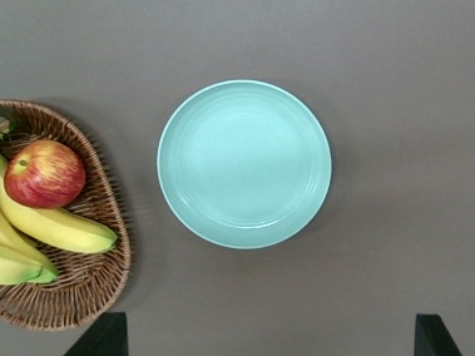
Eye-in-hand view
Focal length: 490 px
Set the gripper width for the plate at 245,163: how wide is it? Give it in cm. approx. 19.9cm
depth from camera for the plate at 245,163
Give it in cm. approx. 57.5cm
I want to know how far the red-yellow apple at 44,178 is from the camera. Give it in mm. approx. 502mm
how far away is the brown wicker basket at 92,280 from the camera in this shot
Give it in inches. approx. 23.2in
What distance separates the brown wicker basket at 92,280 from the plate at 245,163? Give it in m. approx. 0.237m
